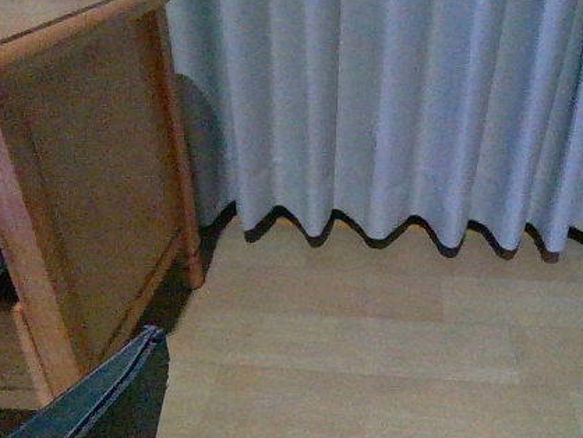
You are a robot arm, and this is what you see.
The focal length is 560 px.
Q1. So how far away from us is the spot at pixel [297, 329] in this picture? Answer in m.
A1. 0.902 m.

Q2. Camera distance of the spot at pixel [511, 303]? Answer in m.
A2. 0.928 m.

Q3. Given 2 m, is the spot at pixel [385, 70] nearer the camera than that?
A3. Yes.

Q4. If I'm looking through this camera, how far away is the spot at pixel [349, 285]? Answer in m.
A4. 0.995 m.

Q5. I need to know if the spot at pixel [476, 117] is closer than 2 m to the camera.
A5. Yes.

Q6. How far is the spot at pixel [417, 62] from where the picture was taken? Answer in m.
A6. 0.894 m.

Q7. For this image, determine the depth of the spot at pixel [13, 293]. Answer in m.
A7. 0.590 m.

